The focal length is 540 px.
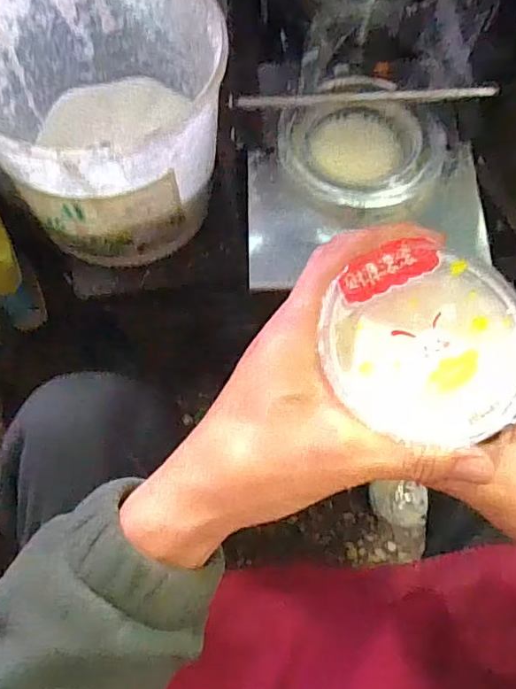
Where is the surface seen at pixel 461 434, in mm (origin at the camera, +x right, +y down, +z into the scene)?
(83, 37, 225)

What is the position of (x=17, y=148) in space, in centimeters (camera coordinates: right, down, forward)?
(-16.5, -13.4, 37.1)

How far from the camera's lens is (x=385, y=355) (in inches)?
9.46

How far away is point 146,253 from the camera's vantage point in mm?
518

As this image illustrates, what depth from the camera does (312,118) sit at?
0.439 metres

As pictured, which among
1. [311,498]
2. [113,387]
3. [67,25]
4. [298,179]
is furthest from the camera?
[67,25]

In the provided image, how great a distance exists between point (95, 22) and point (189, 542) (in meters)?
0.484

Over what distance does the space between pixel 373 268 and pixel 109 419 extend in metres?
0.221

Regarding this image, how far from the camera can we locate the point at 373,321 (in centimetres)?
24.5

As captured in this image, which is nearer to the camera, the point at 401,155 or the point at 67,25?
the point at 401,155

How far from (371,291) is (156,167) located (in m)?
0.235

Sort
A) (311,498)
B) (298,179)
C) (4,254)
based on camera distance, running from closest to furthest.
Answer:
(311,498)
(298,179)
(4,254)

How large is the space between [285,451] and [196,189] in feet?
1.060

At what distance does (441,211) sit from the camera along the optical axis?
422 millimetres

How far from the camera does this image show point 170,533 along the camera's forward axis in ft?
0.735

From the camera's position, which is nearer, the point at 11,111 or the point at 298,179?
the point at 298,179

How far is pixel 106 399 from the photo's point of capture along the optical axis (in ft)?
1.244

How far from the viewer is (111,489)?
9.87 inches

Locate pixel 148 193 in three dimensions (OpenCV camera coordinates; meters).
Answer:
(-0.088, -0.121, 0.435)

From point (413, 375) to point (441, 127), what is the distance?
282mm

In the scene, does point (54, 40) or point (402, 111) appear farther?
point (54, 40)

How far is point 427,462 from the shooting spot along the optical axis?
0.223 metres

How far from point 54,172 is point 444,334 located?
11.77 inches
